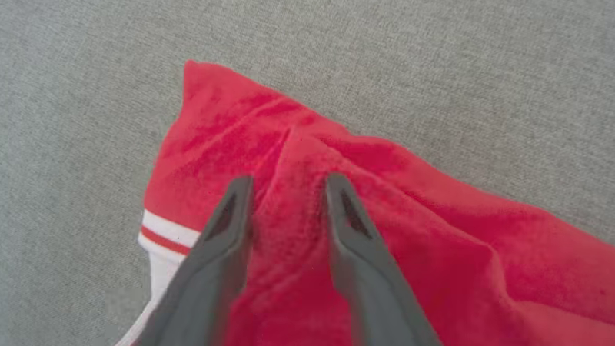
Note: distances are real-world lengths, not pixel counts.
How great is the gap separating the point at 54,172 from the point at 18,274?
5.5 centimetres

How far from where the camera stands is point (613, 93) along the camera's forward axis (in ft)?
0.427

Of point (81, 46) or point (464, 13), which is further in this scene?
point (81, 46)

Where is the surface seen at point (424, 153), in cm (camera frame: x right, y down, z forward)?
(4.3, -0.8, 14.0)

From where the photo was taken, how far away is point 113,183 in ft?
0.578

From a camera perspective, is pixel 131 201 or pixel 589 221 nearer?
pixel 589 221

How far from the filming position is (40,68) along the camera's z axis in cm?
20.4

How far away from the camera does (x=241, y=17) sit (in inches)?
6.89

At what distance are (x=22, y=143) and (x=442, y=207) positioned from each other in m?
0.214

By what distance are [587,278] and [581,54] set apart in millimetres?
80

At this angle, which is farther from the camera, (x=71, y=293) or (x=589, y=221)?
(x=71, y=293)

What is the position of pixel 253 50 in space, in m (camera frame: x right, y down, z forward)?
(-0.025, -0.056, 0.169)

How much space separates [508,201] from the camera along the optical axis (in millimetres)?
134

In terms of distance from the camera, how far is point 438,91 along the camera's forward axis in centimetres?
14.5

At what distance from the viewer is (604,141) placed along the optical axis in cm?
12.7

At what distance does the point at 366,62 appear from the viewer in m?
0.155

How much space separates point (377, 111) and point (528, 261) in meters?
0.076

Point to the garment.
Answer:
(440, 278)
